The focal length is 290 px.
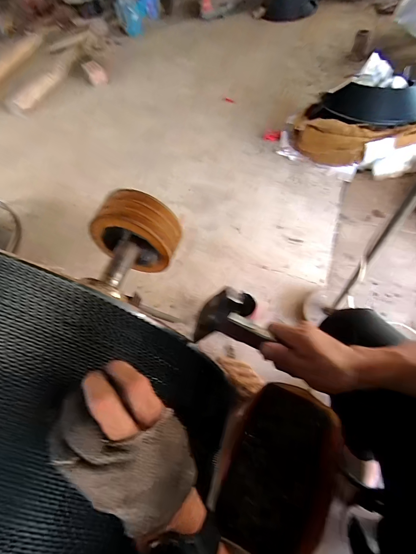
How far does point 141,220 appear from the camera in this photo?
60.6 cm

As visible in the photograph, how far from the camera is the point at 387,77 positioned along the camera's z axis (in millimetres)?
1237

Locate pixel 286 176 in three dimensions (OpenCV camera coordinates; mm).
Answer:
(356, -455, 1325)

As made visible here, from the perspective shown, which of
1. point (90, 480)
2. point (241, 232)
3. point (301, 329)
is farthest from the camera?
point (241, 232)

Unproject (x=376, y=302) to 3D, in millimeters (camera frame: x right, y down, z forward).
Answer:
(553, 82, 955)

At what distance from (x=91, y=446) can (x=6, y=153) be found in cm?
191.1

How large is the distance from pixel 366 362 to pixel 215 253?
32.31 inches

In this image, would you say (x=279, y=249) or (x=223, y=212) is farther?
(x=223, y=212)

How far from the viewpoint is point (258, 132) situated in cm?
162.4

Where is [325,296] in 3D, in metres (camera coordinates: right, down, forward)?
(0.391, 0.065, 0.966)

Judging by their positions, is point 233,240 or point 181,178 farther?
point 181,178

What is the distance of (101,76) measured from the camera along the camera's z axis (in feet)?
6.627

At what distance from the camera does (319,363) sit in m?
0.343

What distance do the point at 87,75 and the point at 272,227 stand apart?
1.751 metres

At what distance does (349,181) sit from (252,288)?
69.9 cm

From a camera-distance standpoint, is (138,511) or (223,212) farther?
(223,212)

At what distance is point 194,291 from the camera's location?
3.419ft

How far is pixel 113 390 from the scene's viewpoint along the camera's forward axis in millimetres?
220

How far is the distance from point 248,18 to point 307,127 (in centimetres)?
158.3

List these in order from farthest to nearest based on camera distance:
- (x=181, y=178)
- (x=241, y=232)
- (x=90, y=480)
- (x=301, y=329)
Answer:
(x=181, y=178), (x=241, y=232), (x=301, y=329), (x=90, y=480)

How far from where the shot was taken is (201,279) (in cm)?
106.0

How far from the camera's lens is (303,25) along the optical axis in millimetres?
1994

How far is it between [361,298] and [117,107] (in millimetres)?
1631
